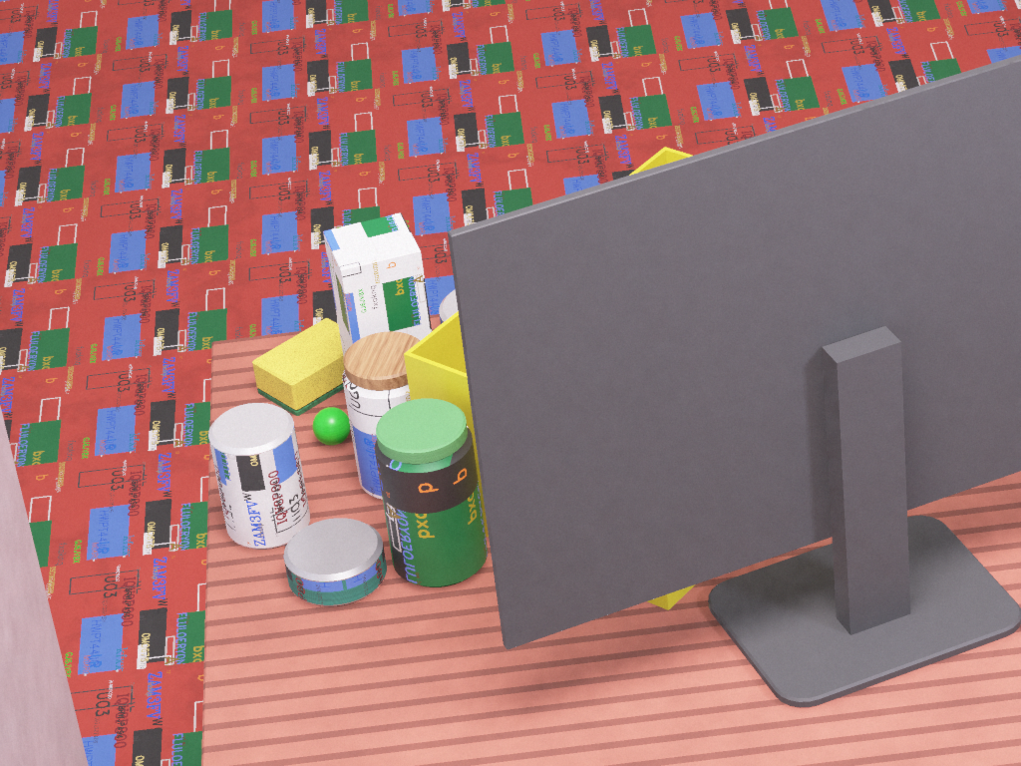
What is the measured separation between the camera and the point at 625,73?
4892 mm

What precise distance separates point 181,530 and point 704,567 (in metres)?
1.715

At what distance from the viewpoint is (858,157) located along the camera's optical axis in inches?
89.37

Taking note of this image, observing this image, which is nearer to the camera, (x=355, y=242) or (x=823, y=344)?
(x=823, y=344)

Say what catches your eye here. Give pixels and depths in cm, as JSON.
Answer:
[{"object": "sponge", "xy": [302, 369], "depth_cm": 282.5}, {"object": "ball", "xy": [331, 426], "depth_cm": 276.5}]

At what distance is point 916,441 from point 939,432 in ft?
0.068

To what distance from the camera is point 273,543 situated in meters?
2.664

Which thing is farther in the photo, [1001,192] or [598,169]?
[598,169]

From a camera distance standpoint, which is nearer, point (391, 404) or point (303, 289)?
point (391, 404)

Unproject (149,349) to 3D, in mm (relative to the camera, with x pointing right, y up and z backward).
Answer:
(-516, 48, -4387)

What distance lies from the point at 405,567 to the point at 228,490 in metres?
0.171

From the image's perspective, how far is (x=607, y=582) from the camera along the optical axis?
2.389 meters

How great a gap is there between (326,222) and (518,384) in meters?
2.391

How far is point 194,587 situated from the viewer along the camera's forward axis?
3929mm

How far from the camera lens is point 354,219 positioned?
4616 millimetres

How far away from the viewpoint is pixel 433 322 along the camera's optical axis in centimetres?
293.4

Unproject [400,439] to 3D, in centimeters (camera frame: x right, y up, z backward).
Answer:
(-9.1, -4.7, -253.4)

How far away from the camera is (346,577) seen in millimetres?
2578
